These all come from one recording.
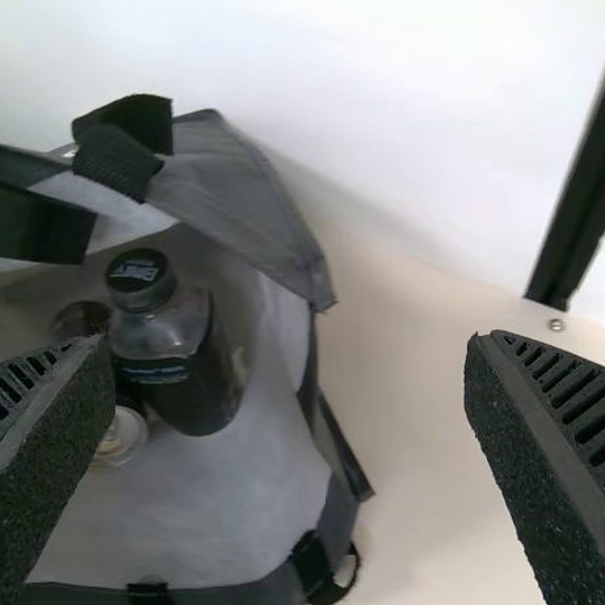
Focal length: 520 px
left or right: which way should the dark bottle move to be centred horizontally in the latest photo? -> right
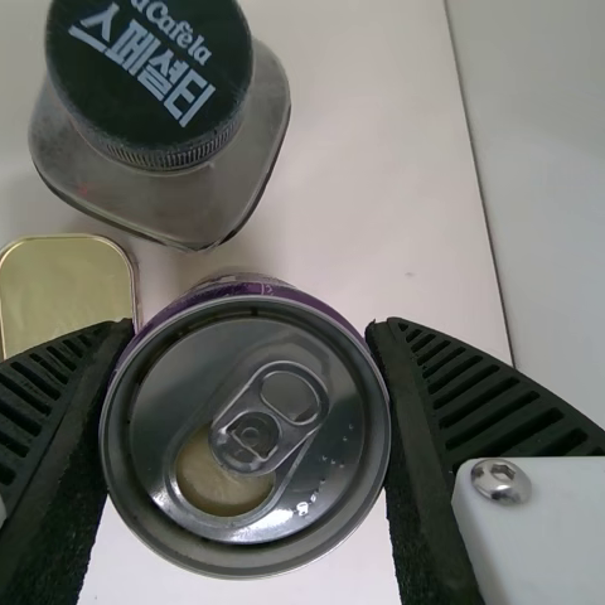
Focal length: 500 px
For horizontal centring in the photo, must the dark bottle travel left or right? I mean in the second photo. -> right
